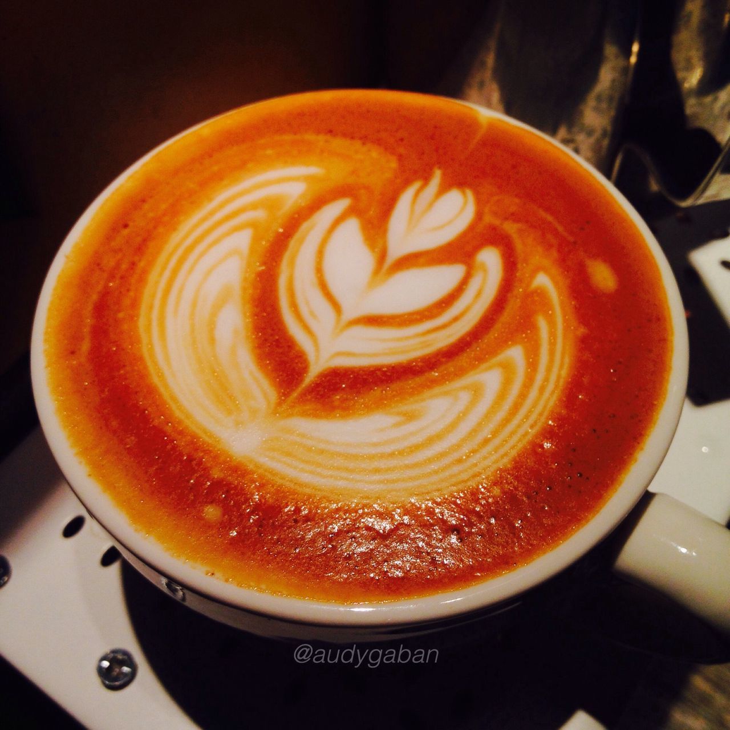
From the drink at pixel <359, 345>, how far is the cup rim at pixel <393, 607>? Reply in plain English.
My estimate is 1.8 inches.

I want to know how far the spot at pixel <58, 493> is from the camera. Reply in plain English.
Somewhere near 6.8 inches.

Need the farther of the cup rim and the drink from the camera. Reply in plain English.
The drink is the more distant one.

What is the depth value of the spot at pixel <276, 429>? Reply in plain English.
Estimated at 5.7 inches.

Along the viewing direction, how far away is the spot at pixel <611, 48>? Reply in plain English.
7.8 inches from the camera.

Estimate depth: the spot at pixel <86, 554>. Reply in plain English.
I'd say 6.5 inches.

